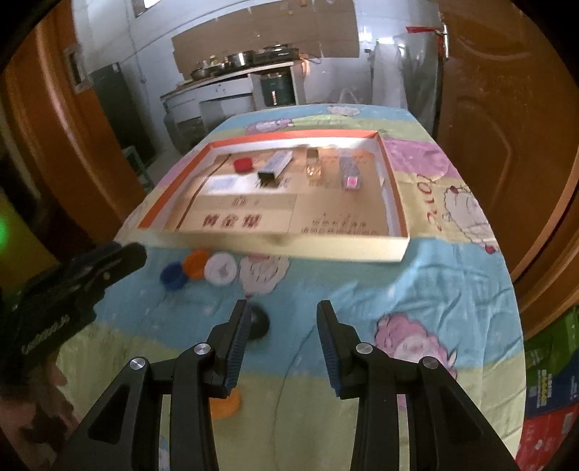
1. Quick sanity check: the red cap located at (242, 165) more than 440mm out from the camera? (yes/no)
no
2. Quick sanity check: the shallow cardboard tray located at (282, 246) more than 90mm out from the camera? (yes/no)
yes
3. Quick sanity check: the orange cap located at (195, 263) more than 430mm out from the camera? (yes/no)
no
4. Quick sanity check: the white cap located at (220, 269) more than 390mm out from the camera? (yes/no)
no
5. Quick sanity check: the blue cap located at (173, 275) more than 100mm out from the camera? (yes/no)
yes
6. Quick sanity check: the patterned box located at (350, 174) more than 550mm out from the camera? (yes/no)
no
